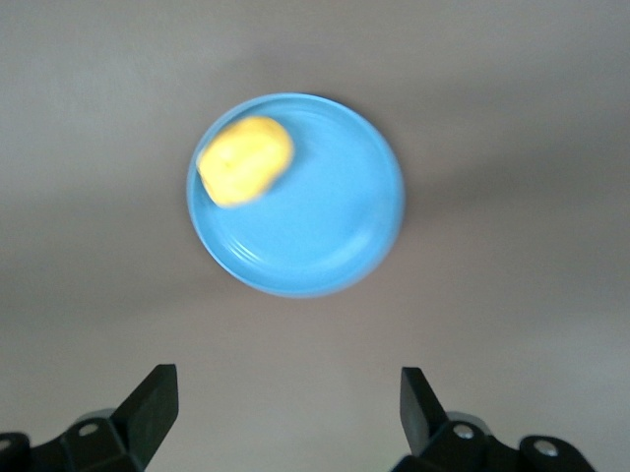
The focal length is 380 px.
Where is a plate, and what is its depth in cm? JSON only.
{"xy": [307, 240], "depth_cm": 39.4}
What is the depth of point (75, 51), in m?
0.334
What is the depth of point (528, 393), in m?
0.478
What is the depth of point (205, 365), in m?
0.468
